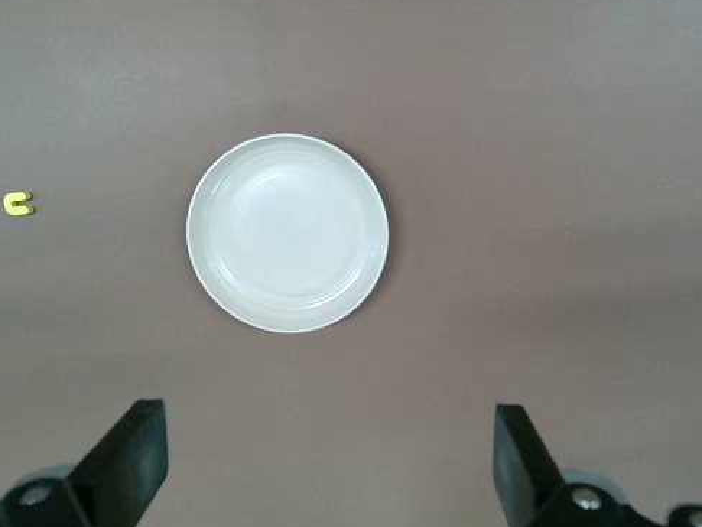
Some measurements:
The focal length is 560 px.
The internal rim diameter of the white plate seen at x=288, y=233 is 19cm.
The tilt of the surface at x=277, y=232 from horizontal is 1 deg.
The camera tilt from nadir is 14 deg.
